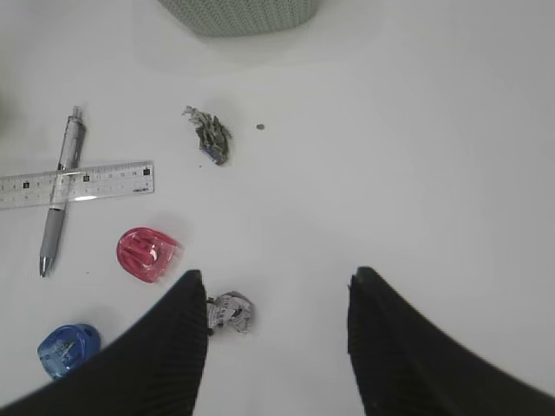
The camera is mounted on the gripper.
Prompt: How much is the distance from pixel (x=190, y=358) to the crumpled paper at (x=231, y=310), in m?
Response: 0.199

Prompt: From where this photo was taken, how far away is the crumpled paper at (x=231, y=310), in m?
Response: 0.290

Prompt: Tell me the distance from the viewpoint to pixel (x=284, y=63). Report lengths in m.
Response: 0.365

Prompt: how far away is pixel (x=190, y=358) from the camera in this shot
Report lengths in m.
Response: 0.096

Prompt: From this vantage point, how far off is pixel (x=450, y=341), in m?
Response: 0.082

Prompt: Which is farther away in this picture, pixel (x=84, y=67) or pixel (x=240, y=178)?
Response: pixel (x=84, y=67)

